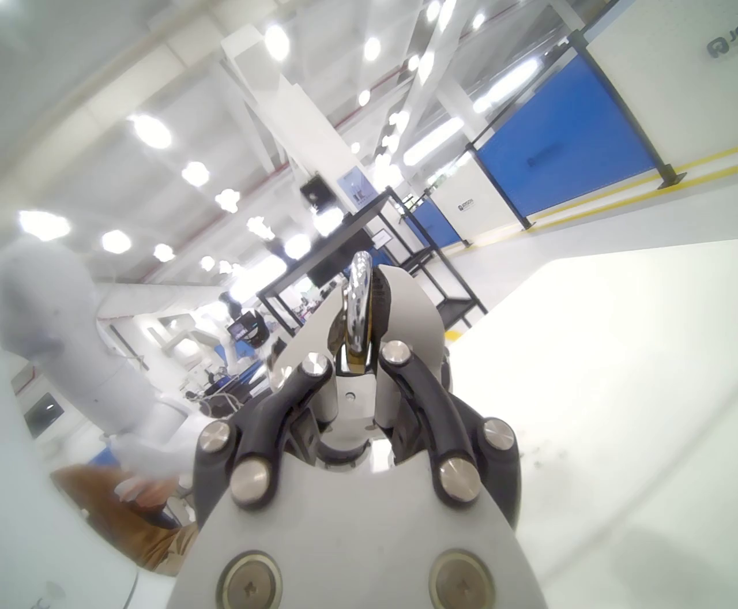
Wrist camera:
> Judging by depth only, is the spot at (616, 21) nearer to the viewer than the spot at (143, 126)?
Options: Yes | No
Yes
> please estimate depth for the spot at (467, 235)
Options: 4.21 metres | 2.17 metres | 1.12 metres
4.21 metres
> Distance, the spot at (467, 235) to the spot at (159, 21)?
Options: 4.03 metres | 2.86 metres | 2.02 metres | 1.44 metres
4.03 metres
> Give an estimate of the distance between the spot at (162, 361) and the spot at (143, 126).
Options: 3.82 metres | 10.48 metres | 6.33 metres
3.82 metres
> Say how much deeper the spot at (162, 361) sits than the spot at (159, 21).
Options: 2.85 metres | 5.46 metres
2.85 metres
